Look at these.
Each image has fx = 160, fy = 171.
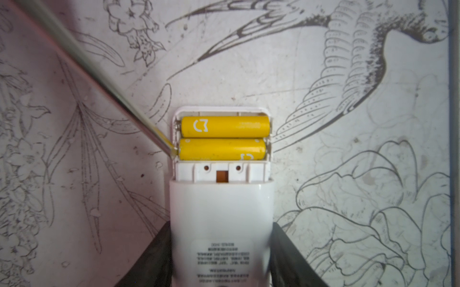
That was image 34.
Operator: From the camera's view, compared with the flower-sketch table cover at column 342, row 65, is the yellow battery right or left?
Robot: left
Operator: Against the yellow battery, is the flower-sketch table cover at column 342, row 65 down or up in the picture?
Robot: up
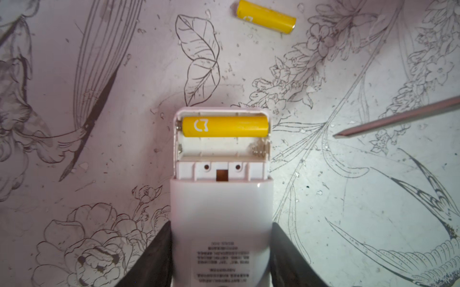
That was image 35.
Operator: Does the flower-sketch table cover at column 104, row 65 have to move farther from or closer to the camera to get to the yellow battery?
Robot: closer
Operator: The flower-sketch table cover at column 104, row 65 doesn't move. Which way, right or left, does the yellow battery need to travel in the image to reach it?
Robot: left
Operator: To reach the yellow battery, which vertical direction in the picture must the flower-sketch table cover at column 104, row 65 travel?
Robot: down
